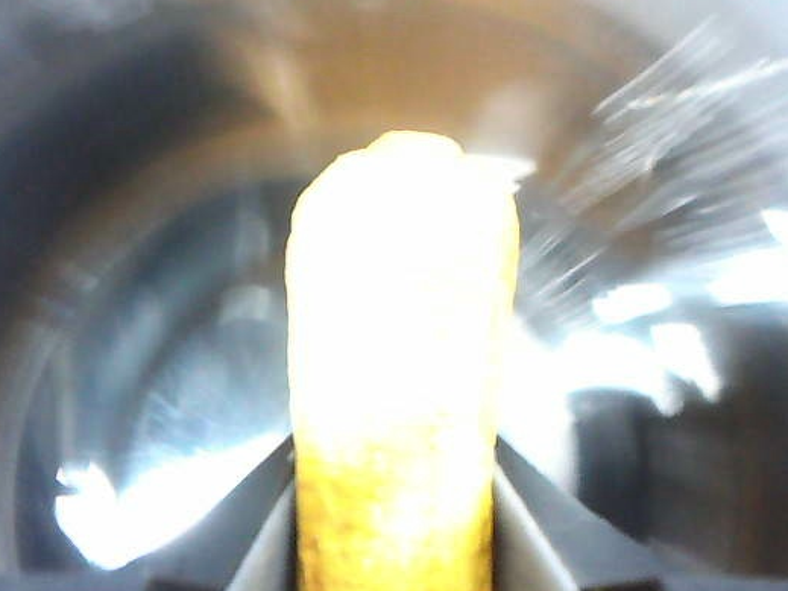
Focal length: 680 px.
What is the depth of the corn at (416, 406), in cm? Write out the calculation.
Physical size ≈ 3.1 cm
Endpoints: (290, 406), (494, 406)
Size in the image = 494 − 290 = 204 px
Depth = focal length × physical size / size in the image = 680 × 3.1 / 204 = 10.3 cm
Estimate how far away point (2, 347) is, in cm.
19.2
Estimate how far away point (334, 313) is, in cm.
9.5
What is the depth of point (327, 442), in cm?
9.7
